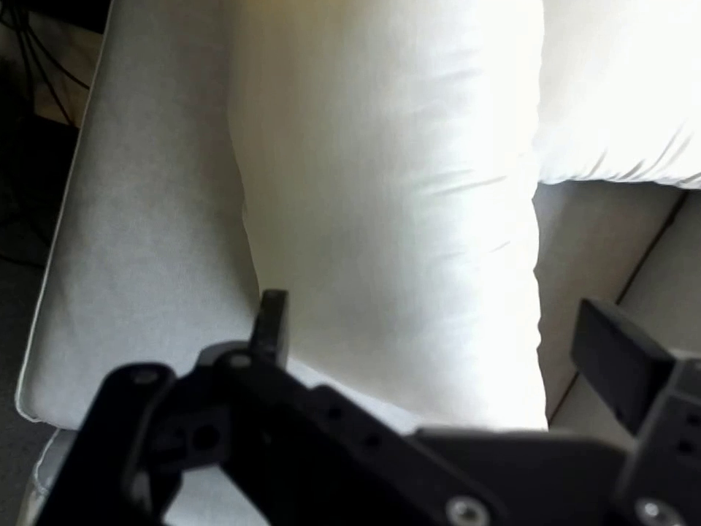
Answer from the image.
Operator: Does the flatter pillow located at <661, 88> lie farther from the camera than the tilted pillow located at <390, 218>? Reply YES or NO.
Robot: YES
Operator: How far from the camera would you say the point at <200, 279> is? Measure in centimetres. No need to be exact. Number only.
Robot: 54
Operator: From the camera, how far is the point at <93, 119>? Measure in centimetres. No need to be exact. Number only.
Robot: 51
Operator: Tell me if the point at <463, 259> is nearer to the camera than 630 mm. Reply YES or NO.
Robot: YES
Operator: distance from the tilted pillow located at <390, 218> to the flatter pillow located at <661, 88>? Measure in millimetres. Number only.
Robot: 235
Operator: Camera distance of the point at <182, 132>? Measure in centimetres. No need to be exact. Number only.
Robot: 51
